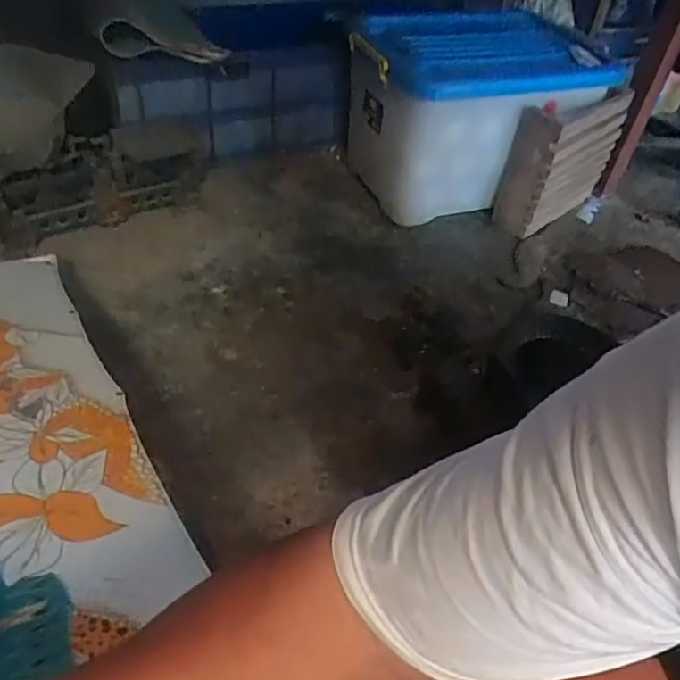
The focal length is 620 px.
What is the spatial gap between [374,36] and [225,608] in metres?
1.279

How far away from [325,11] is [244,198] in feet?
1.622

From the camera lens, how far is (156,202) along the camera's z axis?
136.8cm

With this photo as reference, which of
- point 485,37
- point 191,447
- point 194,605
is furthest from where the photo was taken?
point 485,37

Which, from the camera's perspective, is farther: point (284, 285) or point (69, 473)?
point (284, 285)

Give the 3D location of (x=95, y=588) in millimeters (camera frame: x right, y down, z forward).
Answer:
(-216, 220, 544)

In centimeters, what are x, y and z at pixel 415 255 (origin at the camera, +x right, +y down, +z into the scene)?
(16.8, -18.8, 137.3)

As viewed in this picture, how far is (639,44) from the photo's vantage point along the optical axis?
146.0 cm

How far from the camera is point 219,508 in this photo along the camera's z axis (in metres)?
0.895

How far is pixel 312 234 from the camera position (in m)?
1.409

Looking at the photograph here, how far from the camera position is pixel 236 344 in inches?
44.93

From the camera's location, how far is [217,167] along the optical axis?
4.486ft

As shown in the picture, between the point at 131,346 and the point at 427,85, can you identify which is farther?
the point at 427,85

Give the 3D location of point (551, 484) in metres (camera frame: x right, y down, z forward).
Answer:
(0.083, 0.057, 0.241)

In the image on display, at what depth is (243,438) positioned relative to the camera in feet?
3.252

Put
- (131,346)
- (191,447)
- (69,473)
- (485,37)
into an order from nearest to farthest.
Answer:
1. (69,473)
2. (191,447)
3. (131,346)
4. (485,37)

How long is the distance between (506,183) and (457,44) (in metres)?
0.320

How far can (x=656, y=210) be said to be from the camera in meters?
1.532

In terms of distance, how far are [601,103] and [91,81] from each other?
3.468 feet

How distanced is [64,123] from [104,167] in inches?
4.43

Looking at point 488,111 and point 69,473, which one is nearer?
point 69,473

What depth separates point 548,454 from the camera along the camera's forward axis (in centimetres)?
24.8

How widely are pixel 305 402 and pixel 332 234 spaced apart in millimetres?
504
